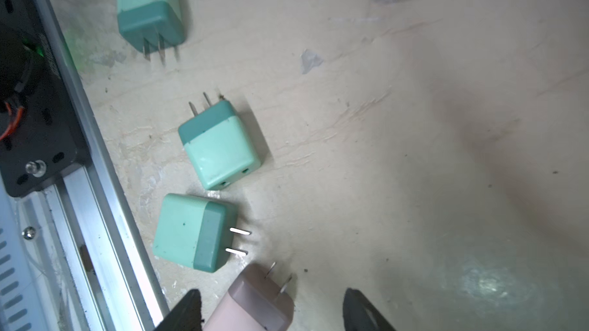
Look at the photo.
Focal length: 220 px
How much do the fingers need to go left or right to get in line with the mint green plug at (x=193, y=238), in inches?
It comes to 2.0 inches to the left.
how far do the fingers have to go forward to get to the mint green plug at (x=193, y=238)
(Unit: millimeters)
Approximately 46 millimeters.
